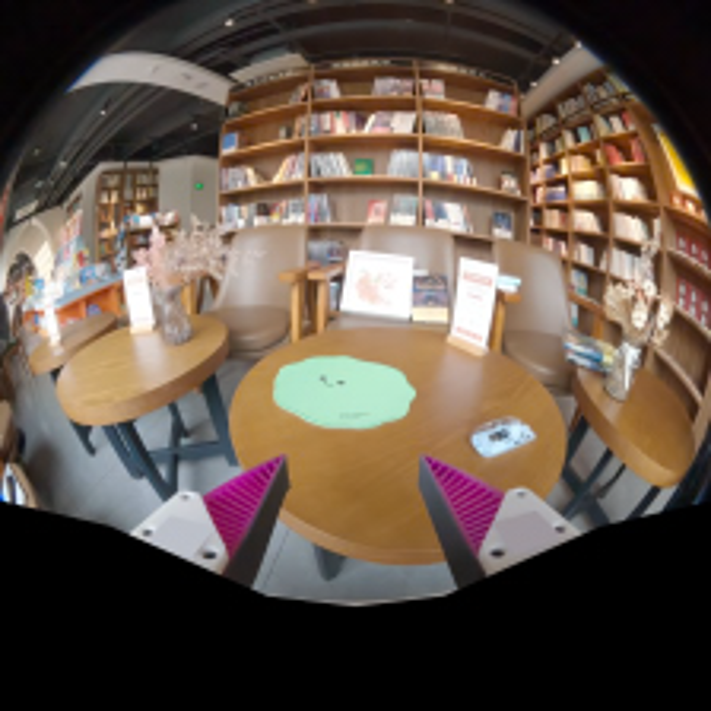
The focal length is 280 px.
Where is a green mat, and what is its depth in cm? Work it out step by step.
Pixel: (344, 392)
Edges: (274, 392), (414, 392)
Size in pixels = 414 − 274 = 140 px
Real size ≈ 24.6 cm
Depth = focal length × real size ÷ size in pixels = 280 × 24.6 ÷ 140 = 49.2 cm
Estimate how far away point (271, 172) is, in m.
2.045
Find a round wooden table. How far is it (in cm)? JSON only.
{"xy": [382, 477], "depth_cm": 31.5}
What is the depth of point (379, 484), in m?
0.305
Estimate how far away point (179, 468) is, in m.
0.857
